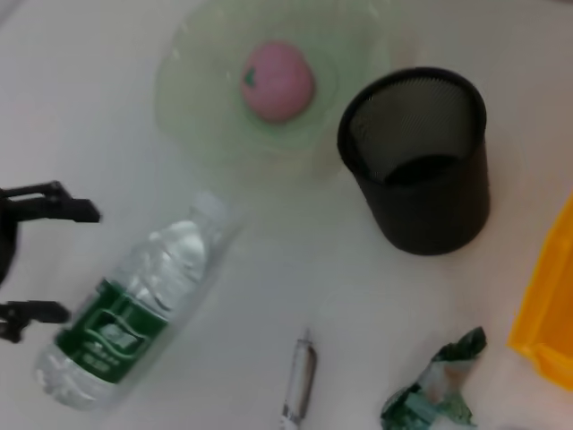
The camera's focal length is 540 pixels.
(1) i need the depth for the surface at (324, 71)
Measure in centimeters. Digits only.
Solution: 48.0
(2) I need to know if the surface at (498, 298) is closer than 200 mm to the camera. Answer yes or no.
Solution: No.
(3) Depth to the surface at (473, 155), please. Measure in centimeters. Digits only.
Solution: 29.3
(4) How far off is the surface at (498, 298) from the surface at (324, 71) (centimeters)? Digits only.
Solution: 24.8
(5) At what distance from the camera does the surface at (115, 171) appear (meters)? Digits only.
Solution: 0.528
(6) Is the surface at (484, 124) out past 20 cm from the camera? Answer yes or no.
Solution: Yes.
